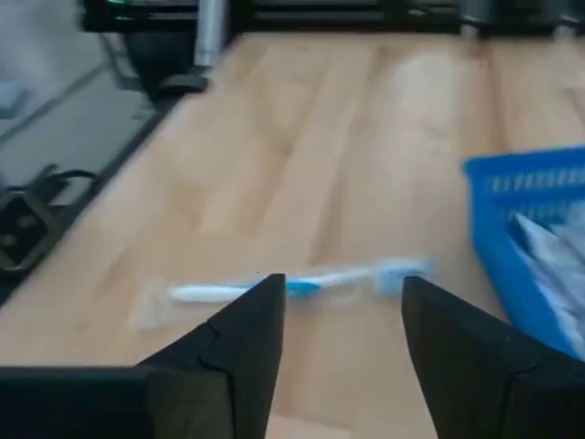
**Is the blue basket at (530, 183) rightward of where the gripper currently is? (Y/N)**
Y

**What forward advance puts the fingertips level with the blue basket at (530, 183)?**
14.5 centimeters

